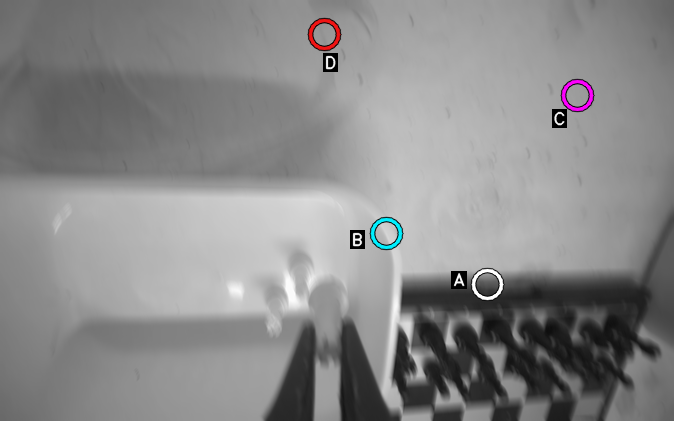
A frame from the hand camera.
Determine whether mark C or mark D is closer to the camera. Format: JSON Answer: {"estimate": "mark D"}
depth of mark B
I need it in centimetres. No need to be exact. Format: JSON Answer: {"estimate_cm": 13}
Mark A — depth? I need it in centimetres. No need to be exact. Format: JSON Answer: {"estimate_cm": 22}
